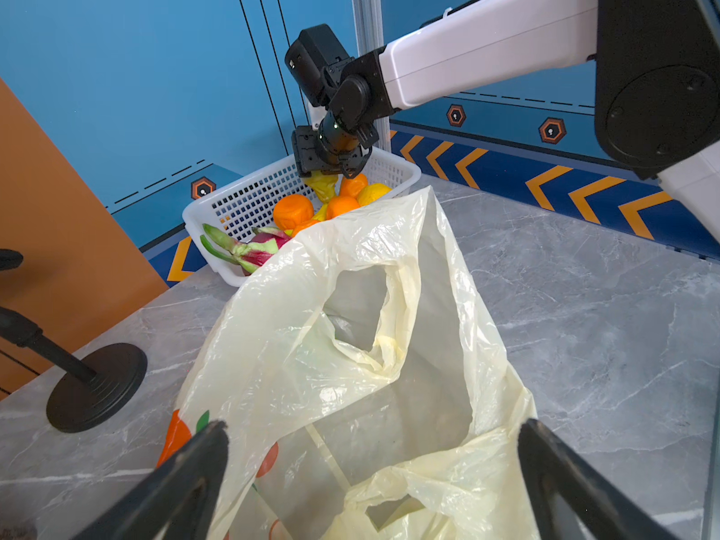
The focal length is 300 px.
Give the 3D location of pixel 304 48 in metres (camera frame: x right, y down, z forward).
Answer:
(-0.063, -0.242, 0.352)

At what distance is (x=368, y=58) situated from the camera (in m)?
0.294

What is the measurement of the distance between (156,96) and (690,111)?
1.959 feet

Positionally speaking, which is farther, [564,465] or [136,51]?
[136,51]

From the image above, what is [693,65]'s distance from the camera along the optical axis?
5.90 inches

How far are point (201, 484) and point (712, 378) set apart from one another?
1.624ft

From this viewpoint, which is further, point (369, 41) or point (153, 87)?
point (369, 41)

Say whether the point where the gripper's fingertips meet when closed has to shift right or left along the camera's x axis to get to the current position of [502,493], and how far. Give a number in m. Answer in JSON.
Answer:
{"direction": "right", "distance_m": 0.093}

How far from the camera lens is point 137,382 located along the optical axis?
42.9 cm

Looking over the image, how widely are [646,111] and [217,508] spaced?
35.4cm

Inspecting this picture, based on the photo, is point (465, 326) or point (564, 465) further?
point (465, 326)

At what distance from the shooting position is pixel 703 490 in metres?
0.261

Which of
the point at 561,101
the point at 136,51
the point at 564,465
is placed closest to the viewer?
the point at 564,465

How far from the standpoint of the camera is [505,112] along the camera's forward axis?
0.573 m

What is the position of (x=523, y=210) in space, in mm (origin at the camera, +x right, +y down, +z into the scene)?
(311, -106, 558)

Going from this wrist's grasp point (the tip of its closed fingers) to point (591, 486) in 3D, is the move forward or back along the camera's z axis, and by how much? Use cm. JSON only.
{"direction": "back", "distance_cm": 3.1}

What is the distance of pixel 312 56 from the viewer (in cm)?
35.2

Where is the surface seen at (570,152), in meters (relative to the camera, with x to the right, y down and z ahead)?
(0.387, -0.202, 0.532)

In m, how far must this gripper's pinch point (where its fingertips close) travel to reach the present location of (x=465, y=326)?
0.152

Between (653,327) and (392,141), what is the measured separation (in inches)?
25.94

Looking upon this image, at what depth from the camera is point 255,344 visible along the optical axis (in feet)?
0.750

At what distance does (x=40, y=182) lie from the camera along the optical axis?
0.411 meters

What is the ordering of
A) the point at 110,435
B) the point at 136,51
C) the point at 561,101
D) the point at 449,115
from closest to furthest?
the point at 110,435 < the point at 136,51 < the point at 561,101 < the point at 449,115

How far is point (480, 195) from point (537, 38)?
431 millimetres

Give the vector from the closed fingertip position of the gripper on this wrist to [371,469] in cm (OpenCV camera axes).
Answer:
(0.9, 14.2, 22.0)

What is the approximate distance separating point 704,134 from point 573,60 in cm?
8.5

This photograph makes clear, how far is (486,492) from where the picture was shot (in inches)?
8.03
